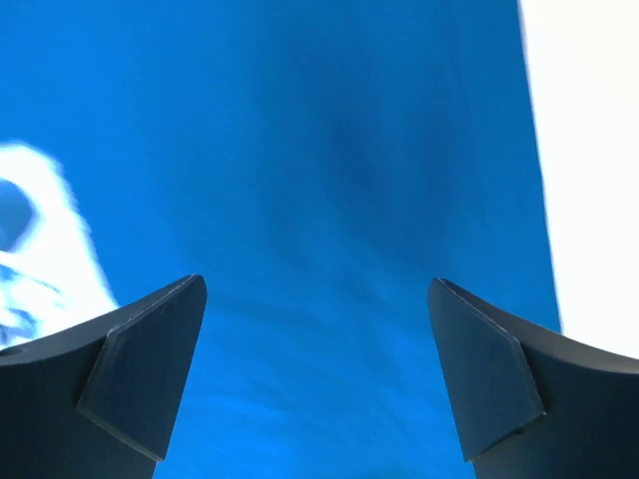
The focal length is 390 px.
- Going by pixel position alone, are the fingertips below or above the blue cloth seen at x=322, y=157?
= Below
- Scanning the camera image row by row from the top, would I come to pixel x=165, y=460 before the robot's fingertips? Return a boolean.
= False
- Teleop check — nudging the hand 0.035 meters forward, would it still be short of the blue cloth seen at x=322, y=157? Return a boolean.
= True
